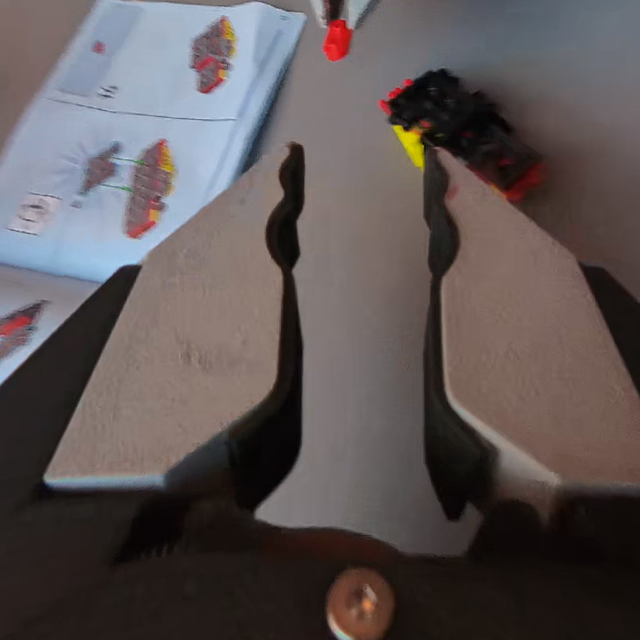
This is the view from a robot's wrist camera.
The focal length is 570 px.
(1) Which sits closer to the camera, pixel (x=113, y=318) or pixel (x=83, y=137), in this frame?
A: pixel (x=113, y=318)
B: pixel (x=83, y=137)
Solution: A
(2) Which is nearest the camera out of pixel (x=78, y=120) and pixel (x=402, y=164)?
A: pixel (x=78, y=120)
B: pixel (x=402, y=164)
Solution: B
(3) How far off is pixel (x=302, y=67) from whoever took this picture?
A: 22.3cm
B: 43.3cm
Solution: A
